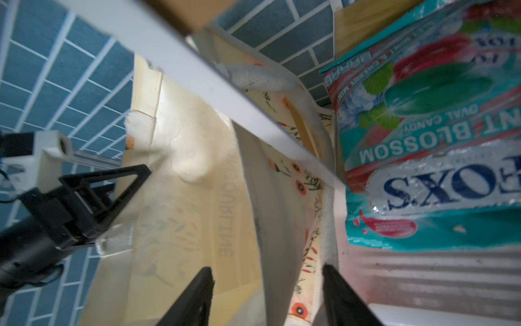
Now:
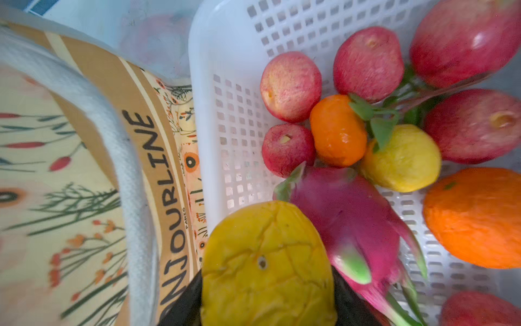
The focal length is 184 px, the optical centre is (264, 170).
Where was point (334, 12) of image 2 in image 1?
out of view
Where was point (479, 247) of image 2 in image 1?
out of view
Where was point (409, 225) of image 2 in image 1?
out of view
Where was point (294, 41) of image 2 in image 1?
out of view
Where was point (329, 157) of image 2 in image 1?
out of view
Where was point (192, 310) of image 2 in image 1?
on the gripper
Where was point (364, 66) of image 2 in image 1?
out of view
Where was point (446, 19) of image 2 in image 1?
out of view
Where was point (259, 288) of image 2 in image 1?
out of view
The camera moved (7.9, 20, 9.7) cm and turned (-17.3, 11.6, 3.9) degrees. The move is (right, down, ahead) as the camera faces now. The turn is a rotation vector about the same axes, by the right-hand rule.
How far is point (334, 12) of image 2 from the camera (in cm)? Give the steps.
Match in image 1: out of view, so can't triangulate
Depth by eye ≈ 15.2 cm
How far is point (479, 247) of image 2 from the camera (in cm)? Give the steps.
Match in image 1: out of view, so can't triangulate
Depth by eye ≈ 12.3 cm
